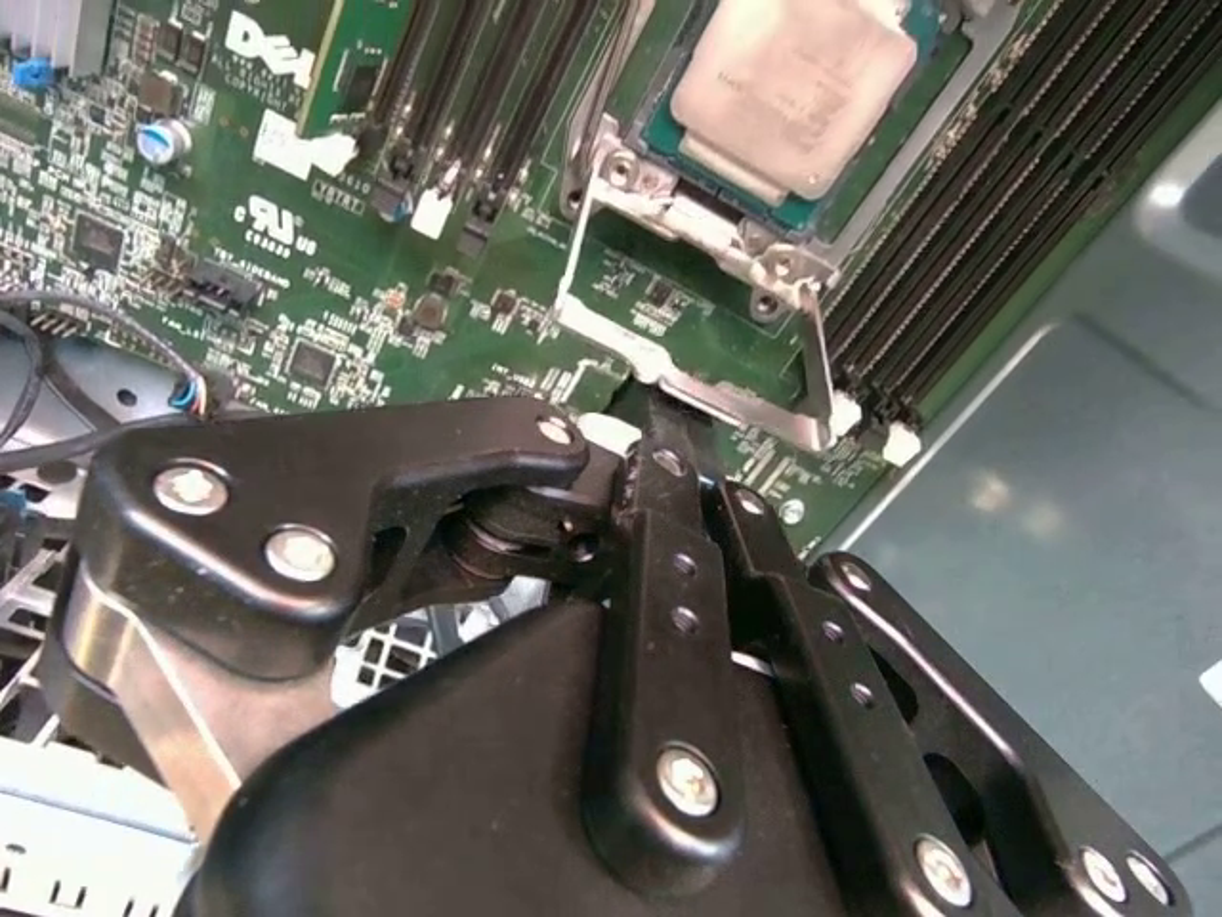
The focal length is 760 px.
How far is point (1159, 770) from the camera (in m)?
0.13
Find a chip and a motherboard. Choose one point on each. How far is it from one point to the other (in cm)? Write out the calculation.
Chip: at (96, 239), depth ≈ 18.9 cm
Motherboard: at (783, 211), depth ≈ 18.0 cm
Difference across the image ≈ 17.1 cm
Depth difference = 18.9 - 18.0 = 0.9 cm
Total distance = sqrt(difference across the image^2 + depth difference^2) = sqrt(17.1^2 + 0.9^2) = 17.1 cm
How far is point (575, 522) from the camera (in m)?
0.12
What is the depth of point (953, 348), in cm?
20.4
